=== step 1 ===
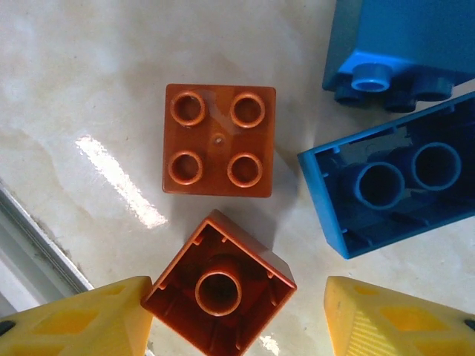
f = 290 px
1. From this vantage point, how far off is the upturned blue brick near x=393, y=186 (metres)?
0.081 m.
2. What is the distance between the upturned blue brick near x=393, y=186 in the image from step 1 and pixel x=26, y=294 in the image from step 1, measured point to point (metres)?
0.129 m.
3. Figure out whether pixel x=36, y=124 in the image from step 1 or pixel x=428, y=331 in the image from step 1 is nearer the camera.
Pixel x=428, y=331 in the image from step 1.
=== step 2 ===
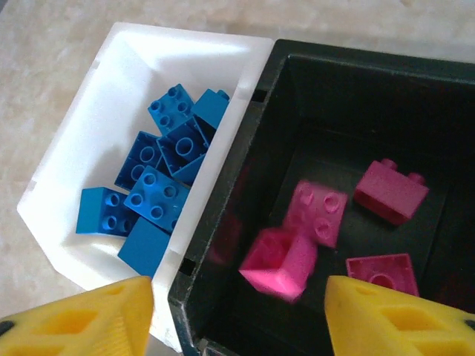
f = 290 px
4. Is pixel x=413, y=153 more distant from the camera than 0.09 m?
Yes.
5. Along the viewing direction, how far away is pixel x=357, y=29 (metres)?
0.226 m.
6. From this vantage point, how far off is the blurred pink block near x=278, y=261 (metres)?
0.169 m.
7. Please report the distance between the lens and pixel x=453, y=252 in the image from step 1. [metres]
0.100 m.
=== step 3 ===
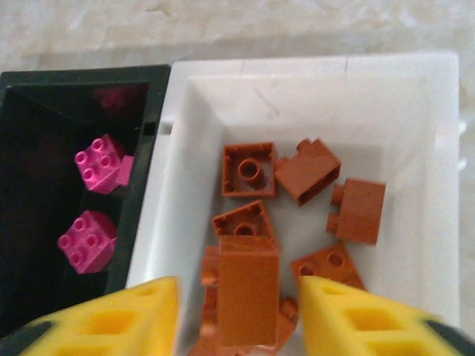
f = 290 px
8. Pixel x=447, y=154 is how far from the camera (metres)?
0.103 m.
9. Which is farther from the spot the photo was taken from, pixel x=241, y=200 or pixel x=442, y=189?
Pixel x=241, y=200.
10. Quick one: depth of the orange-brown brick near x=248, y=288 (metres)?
0.086 m.
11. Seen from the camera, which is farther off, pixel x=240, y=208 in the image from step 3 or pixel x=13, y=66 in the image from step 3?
Pixel x=13, y=66 in the image from step 3.
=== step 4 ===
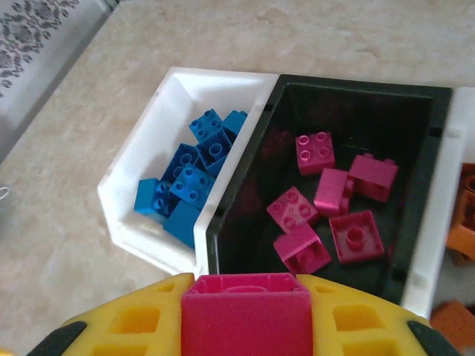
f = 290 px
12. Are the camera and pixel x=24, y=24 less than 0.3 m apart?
No.
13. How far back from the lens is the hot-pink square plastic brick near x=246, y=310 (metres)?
0.064 m.
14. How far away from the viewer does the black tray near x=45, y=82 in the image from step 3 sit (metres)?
0.166 m.
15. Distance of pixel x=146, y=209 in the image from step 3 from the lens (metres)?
0.128 m.
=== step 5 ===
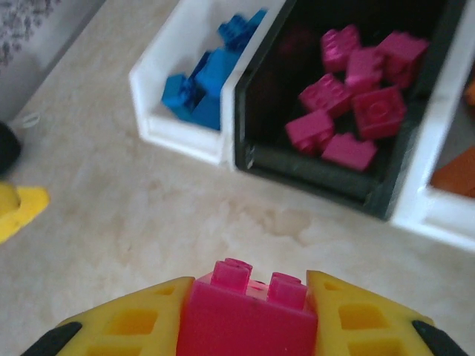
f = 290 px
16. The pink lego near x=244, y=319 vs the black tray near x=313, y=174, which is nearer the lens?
The pink lego.
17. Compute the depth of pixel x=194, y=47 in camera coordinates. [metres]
0.308 m.
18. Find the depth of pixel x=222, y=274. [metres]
0.075 m.
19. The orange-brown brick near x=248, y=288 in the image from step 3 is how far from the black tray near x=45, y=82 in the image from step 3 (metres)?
0.165 m.
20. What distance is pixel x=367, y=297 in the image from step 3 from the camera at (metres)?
0.074 m.
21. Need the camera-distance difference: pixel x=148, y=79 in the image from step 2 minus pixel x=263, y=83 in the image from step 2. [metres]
0.074 m.
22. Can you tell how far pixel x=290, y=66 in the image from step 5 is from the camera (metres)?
0.238 m.
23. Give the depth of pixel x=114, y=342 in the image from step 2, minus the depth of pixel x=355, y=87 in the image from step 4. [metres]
-0.139 m.
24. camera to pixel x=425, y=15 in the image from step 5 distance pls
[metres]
0.224 m.
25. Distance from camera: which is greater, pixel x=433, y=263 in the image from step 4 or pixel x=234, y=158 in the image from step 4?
Pixel x=234, y=158 in the image from step 4.
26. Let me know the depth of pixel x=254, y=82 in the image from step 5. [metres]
0.210 m.
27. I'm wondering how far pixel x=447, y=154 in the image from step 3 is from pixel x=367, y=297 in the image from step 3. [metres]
0.064 m.
